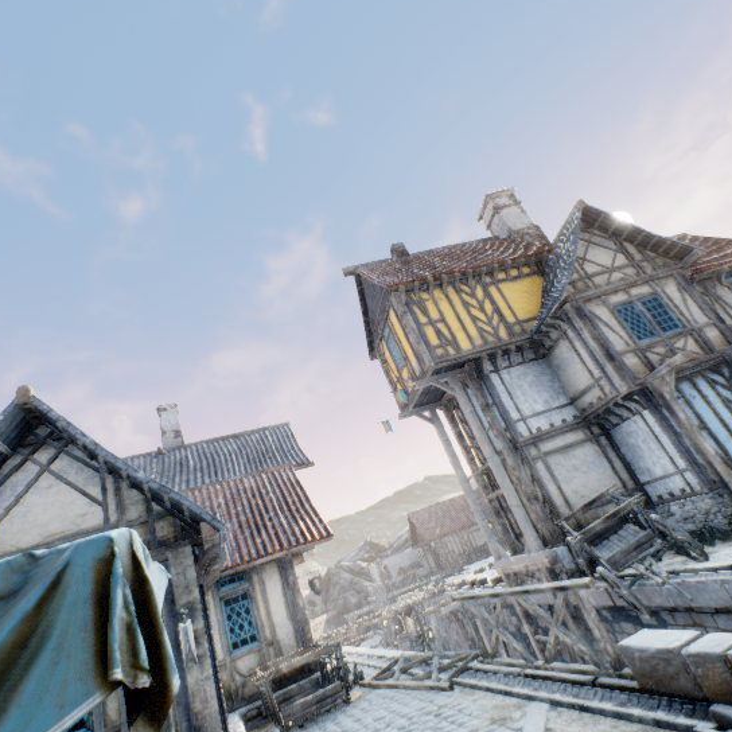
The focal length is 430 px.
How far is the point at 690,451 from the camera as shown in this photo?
11.3m

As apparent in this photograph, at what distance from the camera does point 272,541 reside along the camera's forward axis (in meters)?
11.8

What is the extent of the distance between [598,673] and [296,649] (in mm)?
8089

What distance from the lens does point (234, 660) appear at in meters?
10.3

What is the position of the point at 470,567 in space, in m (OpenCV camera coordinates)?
(8.18, 15.89, 34.15)

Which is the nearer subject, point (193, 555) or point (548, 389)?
point (193, 555)

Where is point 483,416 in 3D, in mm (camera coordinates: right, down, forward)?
(4007, 1735, 14861)

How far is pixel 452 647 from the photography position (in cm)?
2171

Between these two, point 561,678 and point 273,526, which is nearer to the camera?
point 561,678

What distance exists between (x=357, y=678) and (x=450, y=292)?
11448 mm

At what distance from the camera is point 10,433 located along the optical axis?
6.77m

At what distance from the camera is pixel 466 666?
755 centimetres

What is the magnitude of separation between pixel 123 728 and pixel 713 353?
15.6 metres

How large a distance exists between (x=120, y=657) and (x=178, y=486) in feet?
50.9

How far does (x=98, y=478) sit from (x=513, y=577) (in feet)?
40.3

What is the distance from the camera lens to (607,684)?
487cm

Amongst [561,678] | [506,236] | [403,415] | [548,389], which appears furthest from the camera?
[506,236]

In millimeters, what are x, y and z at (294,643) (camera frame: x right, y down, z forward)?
(-1847, 7084, 10867)

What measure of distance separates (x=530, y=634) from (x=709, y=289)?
42.0 ft

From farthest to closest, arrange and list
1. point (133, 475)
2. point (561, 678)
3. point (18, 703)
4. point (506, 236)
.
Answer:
point (506, 236), point (133, 475), point (561, 678), point (18, 703)

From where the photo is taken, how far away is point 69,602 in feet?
10.6

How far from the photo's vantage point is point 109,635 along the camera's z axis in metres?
3.07
